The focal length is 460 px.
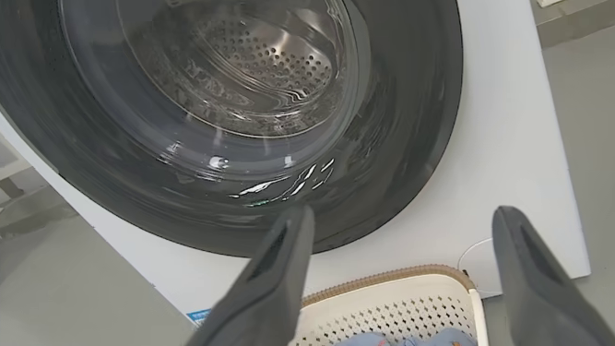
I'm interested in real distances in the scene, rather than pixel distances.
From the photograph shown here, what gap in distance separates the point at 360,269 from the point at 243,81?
0.273 meters

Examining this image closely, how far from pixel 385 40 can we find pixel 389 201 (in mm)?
168

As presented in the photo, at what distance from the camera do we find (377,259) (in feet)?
1.881

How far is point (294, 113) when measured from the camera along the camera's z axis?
1.684 feet

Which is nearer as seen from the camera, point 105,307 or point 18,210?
point 105,307

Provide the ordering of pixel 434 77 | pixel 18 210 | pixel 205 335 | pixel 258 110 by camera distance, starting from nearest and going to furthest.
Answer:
pixel 205 335, pixel 434 77, pixel 258 110, pixel 18 210

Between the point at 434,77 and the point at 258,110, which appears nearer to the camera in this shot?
the point at 434,77

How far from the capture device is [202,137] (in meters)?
0.548

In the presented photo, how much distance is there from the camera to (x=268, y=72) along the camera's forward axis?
49.9 cm

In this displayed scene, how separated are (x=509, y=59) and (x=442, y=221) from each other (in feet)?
0.686

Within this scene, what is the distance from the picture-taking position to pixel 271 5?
17.62 inches

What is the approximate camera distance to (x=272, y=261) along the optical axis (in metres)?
0.091

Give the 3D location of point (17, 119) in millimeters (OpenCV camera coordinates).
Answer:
(-294, -56, 511)

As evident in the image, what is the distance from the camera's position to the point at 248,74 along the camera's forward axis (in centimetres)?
50.5

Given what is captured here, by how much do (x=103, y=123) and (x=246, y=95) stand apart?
152mm

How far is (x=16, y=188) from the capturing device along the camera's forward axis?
1.801 meters

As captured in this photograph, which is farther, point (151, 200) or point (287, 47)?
point (151, 200)

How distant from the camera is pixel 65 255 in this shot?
144.6cm

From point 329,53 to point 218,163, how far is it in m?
0.186

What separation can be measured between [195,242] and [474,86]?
0.363 m

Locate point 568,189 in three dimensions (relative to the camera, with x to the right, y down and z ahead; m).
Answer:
(0.277, 0.019, 0.455)

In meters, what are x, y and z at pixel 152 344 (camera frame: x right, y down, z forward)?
(-0.279, 0.312, 0.907)

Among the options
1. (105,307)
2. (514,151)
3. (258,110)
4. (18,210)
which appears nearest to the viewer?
(514,151)
